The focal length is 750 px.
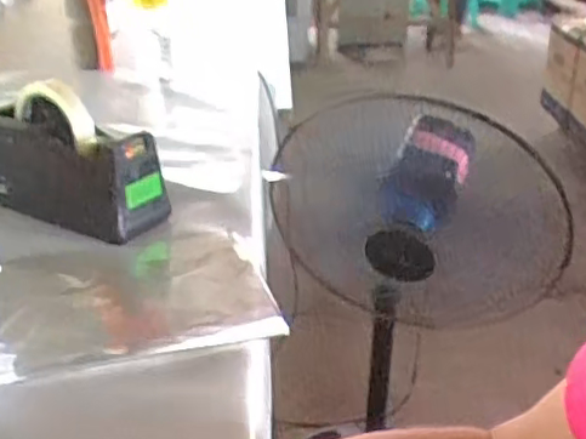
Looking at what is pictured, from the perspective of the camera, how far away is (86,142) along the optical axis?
2.172ft

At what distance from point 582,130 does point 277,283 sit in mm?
1190

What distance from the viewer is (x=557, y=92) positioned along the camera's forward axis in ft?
6.838

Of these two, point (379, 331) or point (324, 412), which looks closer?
point (379, 331)

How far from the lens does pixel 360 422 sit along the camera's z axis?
1.501m

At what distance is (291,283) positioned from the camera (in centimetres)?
127.2

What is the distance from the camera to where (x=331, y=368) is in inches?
58.37

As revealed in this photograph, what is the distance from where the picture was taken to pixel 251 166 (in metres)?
0.815

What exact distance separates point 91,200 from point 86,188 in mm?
12

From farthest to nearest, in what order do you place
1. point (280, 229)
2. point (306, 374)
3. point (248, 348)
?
point (306, 374), point (280, 229), point (248, 348)

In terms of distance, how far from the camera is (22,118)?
692mm

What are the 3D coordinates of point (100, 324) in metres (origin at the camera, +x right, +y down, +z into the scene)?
(-0.162, 0.088, 0.620)

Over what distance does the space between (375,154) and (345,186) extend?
2.65 inches

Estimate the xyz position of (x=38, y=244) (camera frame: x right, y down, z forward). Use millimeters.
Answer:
(-233, 23, 674)

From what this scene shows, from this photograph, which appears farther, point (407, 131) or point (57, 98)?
point (407, 131)

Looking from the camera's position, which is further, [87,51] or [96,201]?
[87,51]

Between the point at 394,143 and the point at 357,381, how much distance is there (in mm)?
668

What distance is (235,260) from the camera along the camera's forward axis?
63.0 cm

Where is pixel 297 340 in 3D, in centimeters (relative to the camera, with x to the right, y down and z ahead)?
(0.9, 22.6, 140.0)

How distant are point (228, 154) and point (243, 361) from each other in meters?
0.366

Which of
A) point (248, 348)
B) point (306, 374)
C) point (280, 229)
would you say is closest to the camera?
point (248, 348)

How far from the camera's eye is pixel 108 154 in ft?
2.088

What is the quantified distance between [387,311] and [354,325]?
27.5 cm
